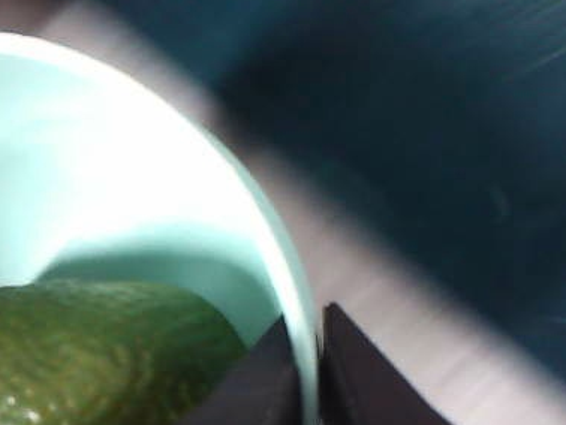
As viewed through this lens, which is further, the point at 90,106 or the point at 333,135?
the point at 333,135

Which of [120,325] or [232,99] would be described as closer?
[120,325]

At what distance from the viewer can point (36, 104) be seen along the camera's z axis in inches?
5.44

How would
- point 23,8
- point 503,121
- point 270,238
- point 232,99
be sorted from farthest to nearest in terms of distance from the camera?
point 23,8 → point 232,99 → point 503,121 → point 270,238

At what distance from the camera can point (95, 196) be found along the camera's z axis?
15.7cm

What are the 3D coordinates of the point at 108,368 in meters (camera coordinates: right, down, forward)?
(-0.029, 0.026, 0.116)

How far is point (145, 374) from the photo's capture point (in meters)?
0.118

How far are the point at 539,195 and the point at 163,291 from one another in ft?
0.392

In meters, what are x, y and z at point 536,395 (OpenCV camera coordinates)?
(0.077, 0.055, 0.206)

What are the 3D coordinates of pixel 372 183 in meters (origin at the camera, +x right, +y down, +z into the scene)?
(0.028, -0.009, 0.212)

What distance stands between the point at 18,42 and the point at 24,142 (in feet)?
0.118

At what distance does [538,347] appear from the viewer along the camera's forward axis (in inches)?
7.92

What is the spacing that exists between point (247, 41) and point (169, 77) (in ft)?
0.099

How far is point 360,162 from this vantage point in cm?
21.3

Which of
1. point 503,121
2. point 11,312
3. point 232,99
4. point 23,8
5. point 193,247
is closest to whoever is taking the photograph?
point 11,312

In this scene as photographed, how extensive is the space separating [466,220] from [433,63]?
5.0 centimetres

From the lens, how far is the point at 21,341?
4.62 inches

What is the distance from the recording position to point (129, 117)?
0.141m

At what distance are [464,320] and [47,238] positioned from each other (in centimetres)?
12.5

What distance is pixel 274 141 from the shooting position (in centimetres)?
22.0

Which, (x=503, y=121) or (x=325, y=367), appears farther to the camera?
(x=503, y=121)

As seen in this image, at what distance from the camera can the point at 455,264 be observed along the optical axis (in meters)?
0.206
